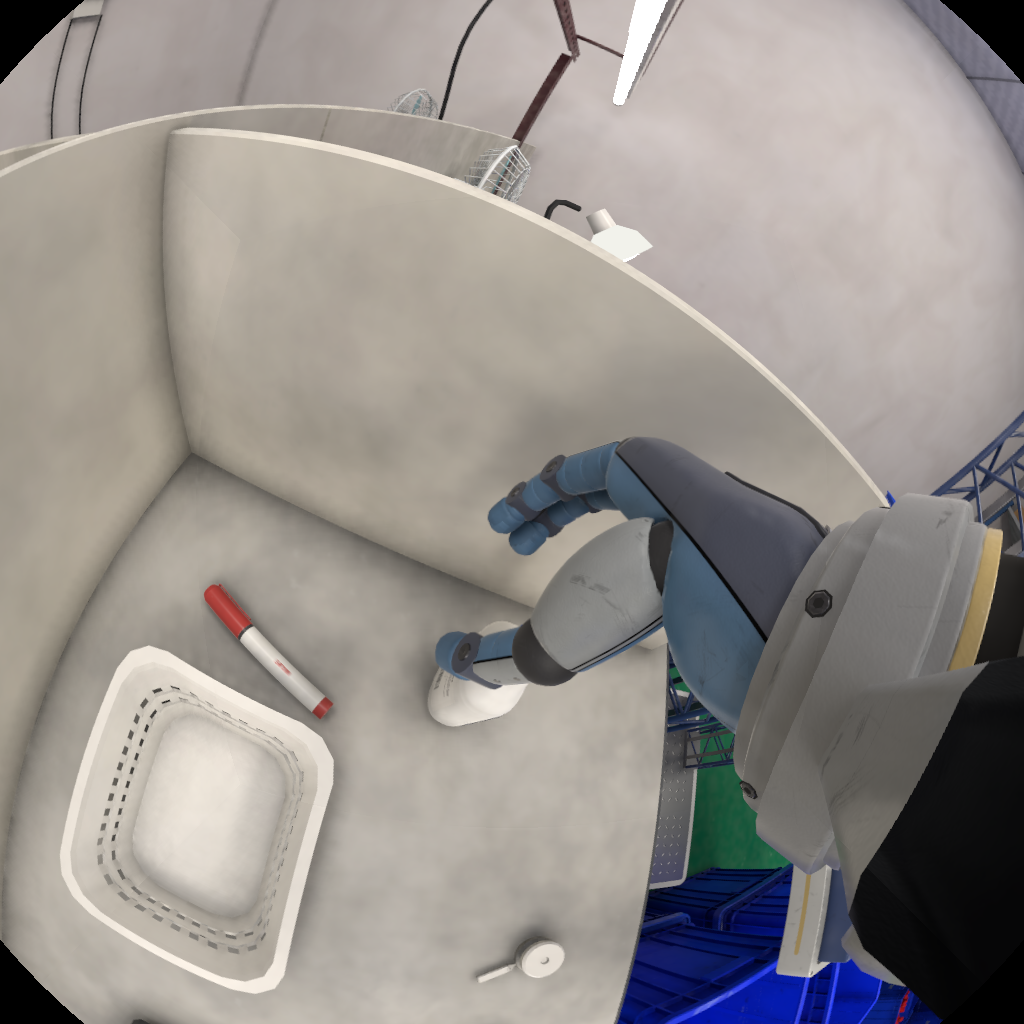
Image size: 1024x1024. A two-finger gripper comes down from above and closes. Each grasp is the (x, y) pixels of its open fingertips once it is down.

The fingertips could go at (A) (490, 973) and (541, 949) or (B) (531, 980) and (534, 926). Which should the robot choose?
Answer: B

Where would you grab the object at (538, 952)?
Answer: [[529, 919], [530, 987]]

